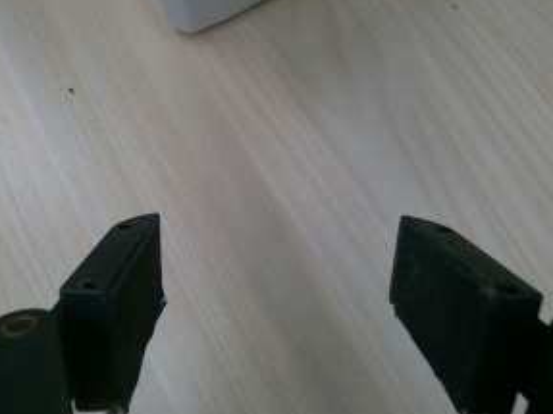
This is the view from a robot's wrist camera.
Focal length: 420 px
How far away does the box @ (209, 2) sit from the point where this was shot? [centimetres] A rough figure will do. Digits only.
18
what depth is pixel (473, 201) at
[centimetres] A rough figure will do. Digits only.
20
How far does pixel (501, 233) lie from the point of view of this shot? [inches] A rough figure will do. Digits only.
8
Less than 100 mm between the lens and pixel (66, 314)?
yes
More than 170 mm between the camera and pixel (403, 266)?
no
